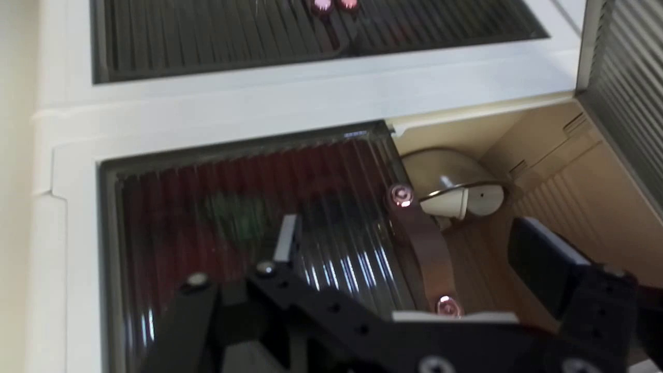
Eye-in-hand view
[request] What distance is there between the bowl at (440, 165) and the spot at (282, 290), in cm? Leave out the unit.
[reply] 33.9
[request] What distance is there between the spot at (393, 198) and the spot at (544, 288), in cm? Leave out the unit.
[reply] 13.1
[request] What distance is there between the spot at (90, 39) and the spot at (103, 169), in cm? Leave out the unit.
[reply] 12.1
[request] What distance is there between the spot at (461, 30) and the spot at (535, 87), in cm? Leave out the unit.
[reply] 8.6
